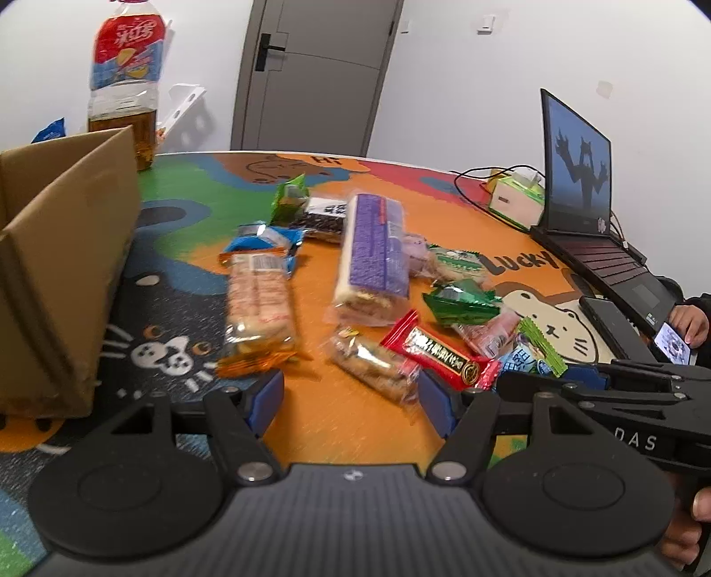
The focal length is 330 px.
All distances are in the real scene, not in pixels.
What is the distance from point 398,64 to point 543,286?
1.817 meters

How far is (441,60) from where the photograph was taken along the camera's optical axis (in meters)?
1.246

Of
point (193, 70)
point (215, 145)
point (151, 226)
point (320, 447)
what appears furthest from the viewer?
point (215, 145)

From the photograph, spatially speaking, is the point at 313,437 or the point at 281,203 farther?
the point at 281,203

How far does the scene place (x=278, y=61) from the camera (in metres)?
1.455

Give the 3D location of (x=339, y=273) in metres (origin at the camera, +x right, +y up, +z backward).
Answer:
(-0.009, 0.015, -0.213)

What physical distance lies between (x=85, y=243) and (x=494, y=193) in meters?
0.545

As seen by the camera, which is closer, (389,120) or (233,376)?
(233,376)

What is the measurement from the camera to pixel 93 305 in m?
0.128

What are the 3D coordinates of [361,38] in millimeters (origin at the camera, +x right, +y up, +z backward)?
(49, 1516, -1506)

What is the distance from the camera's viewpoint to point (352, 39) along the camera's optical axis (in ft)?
4.915

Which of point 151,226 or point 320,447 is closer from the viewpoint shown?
point 320,447

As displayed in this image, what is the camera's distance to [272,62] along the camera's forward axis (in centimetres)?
144.7

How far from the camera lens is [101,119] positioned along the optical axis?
293 mm

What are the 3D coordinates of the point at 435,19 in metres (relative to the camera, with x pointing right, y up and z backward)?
(0.419, 1.406, -1.198)

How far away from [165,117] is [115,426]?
1890mm

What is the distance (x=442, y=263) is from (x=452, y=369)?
0.121 metres

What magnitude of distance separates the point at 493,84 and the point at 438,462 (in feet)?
4.566

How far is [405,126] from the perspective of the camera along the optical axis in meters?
1.593

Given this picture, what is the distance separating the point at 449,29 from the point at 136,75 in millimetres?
1492

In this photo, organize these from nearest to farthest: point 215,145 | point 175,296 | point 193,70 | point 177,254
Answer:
point 175,296, point 177,254, point 193,70, point 215,145

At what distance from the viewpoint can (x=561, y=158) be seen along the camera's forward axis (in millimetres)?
422

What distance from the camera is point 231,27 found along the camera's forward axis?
4.020 feet
